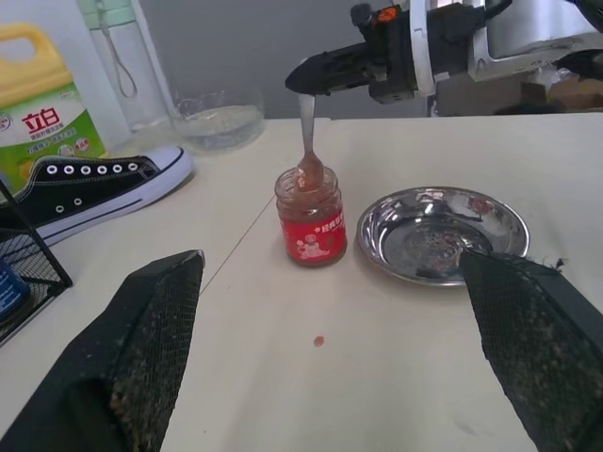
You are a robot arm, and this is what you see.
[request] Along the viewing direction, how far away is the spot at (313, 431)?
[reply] ~224 mm
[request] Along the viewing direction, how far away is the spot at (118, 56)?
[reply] ~531 mm
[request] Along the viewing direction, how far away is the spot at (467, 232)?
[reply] ~338 mm
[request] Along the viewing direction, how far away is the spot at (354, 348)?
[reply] ~267 mm
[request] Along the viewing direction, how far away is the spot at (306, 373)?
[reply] ~257 mm
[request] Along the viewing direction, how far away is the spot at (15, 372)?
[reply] ~295 mm
